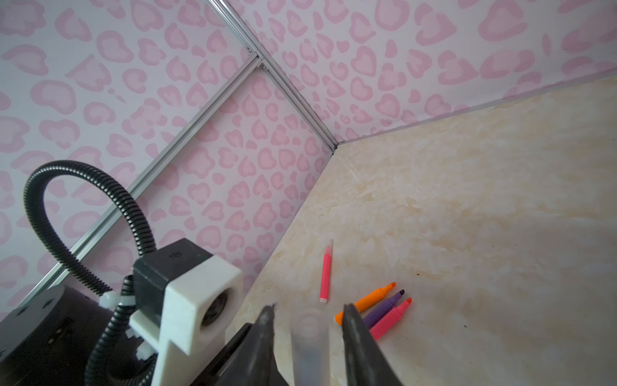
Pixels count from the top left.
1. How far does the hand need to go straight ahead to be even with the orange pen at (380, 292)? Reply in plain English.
Estimated 180 millimeters.
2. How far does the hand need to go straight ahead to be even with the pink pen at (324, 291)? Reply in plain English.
Estimated 237 millimeters.
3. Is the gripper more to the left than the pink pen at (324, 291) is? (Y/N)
Y
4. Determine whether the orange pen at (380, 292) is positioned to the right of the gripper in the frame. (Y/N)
Y
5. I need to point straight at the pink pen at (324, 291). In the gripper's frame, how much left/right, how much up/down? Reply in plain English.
The alignment correction needed for the pink pen at (324, 291) in the end effector's frame is 38 millimeters to the right and 265 millimeters down.
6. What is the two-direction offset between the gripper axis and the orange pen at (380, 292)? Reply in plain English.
The gripper should go 121 millimeters to the right and 201 millimeters down.
